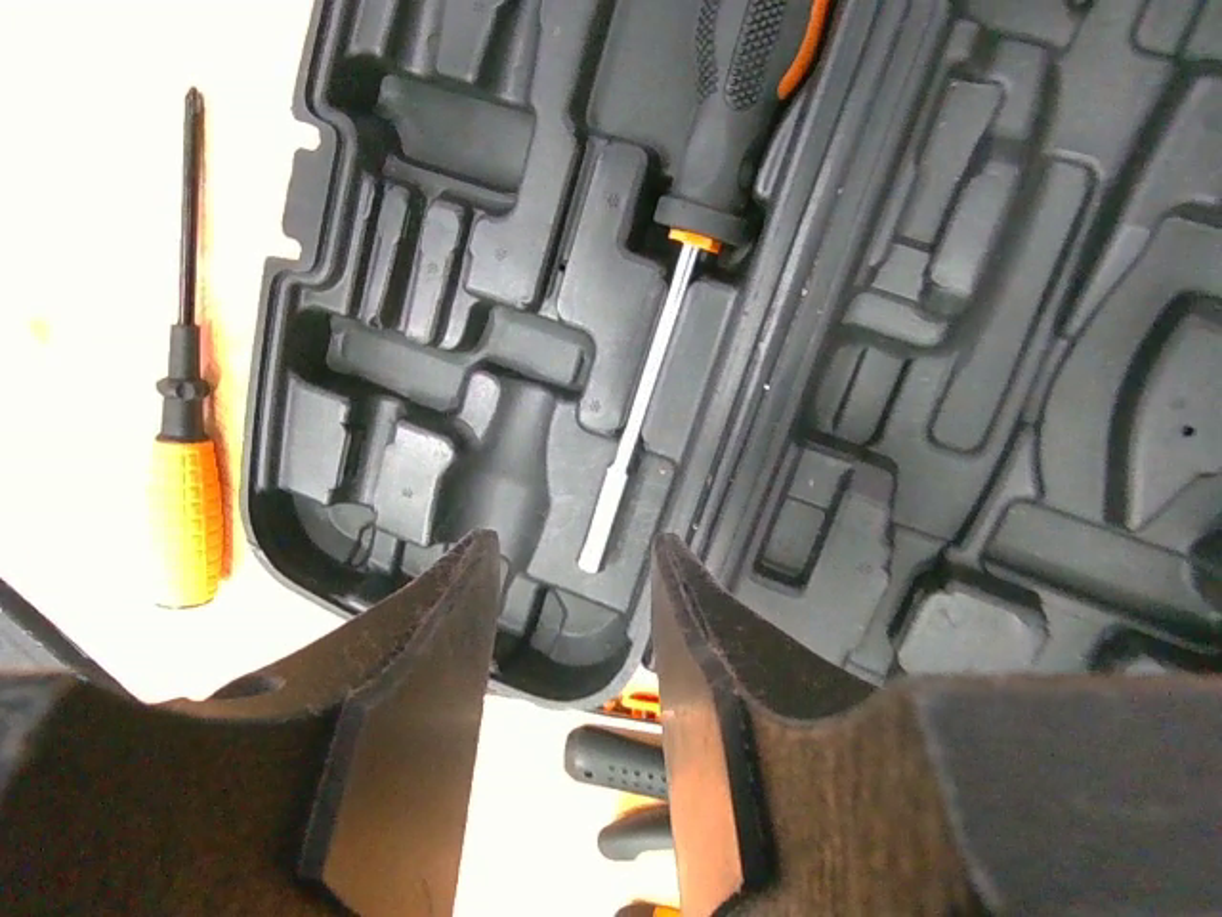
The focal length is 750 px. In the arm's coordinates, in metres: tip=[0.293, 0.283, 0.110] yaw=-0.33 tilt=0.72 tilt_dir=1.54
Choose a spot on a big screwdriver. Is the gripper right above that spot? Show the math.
Big screwdriver: at (753, 46)
Going straight down, the gripper lands at: (649, 474)
Offset right in the picture ≈ 0.027 m
Offset up in the picture ≈ 0.112 m
Picture right, in the arm's axes = (cos(yaw), sin(yaw)) = (cos(-0.33), sin(-0.33)) = (0.946, -0.324)
Picture up, in the arm's axes = (-sin(yaw), cos(yaw)) = (0.324, 0.946)
Move = offset right × picture right + offset up × picture up = 0.027 × (0.946, -0.324) + 0.112 × (0.324, 0.946) = (0.062, 0.097) m
New position = tip + move = (0.293, 0.283) + (0.062, 0.097) = (0.355, 0.380) m
Distance to move = √(0.062² + 0.097²) = 0.115 m
Lined up (within 0.02 m)? 0.115 ≥ 0.02, so no
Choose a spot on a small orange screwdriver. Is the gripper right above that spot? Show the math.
Small orange screwdriver: at (188, 514)
Going straight down, the gripper lands at: (649, 474)
Offset right in the picture ≈ -0.174 m
Offset up in the picture ≈ -0.026 m
Picture right, in the arm's axes = (cos(yaw), sin(yaw)) = (cos(-0.33), sin(-0.33)) = (0.946, -0.324)
Picture up, in the arm's axes = (-sin(yaw), cos(yaw)) = (0.324, 0.946)
Move = offset right × picture right + offset up × picture up = -0.174 × (0.946, -0.324) + (-0.026) × (0.324, 0.946) = (-0.173, 0.032) m
New position = tip + move = (0.293, 0.283) + (-0.173, 0.032) = (0.120, 0.315) m
Distance to move = √((-0.173)² + 0.032²) = 0.176 m
Lined up (within 0.02 m)? 0.176 ≥ 0.02, so no
